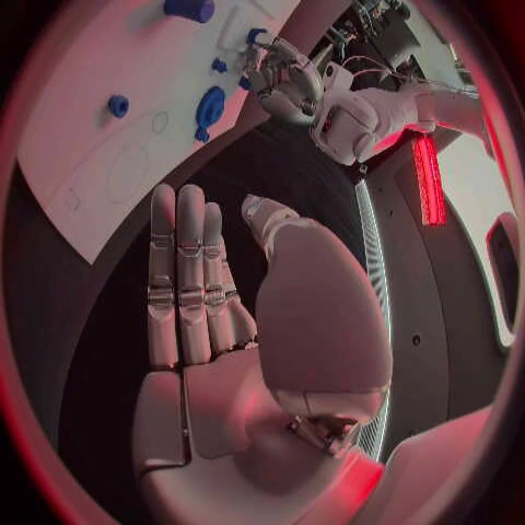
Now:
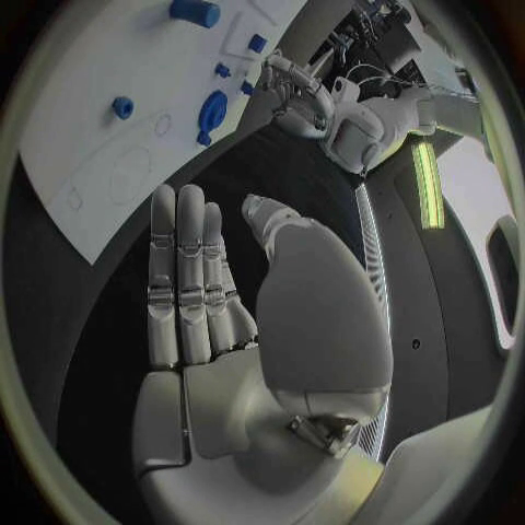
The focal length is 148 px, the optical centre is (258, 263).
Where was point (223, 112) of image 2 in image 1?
[221, 107]
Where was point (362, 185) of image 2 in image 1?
[362, 181]
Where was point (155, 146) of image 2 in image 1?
[153, 143]
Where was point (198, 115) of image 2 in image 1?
[196, 111]
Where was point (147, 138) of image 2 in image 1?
[144, 135]
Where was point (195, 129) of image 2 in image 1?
[193, 126]
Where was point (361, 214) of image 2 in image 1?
[362, 212]
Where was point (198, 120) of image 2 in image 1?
[196, 117]
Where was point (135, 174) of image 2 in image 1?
[132, 172]
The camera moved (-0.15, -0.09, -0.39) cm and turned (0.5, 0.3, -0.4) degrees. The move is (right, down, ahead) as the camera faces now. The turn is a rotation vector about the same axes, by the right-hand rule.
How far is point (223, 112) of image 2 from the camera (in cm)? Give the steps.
Same point in image 1: (221, 107)
Lens distortion: too large to triangulate
Estimated depth ≈ 19.6 cm
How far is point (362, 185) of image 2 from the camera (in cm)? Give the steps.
Same point in image 1: (362, 181)
Lens distortion: too large to triangulate
Estimated depth ≈ 214.7 cm
